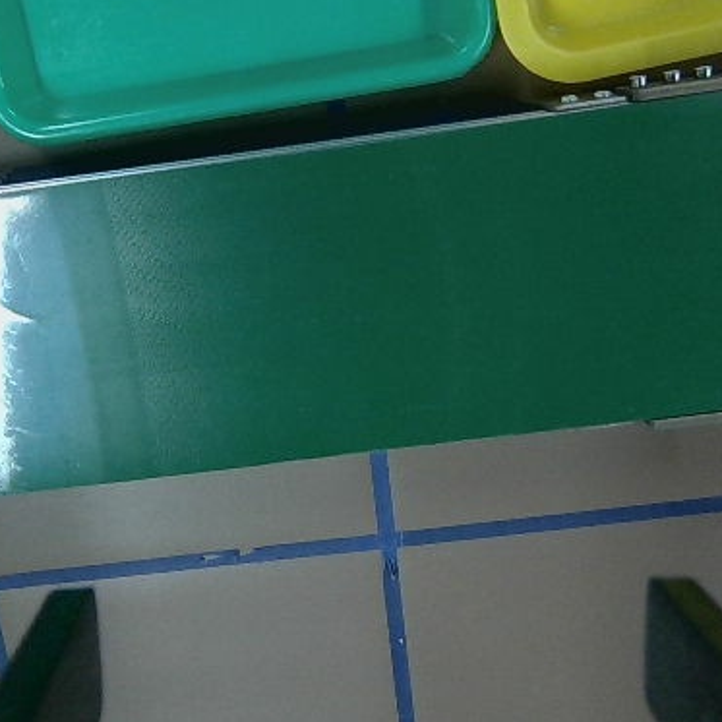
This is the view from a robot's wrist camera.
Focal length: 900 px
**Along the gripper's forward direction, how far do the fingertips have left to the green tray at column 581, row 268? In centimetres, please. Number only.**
25.8

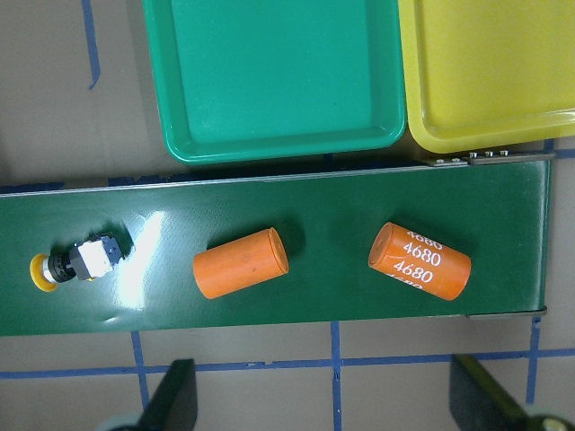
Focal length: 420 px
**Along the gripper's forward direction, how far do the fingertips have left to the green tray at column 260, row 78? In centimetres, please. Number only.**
30.0

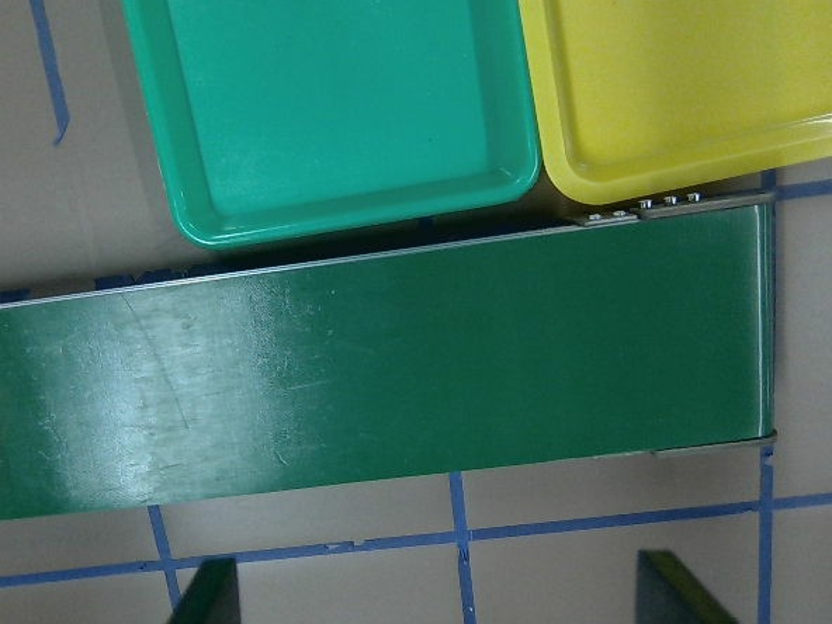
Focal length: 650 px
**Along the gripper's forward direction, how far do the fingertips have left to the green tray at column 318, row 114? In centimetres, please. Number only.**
30.8

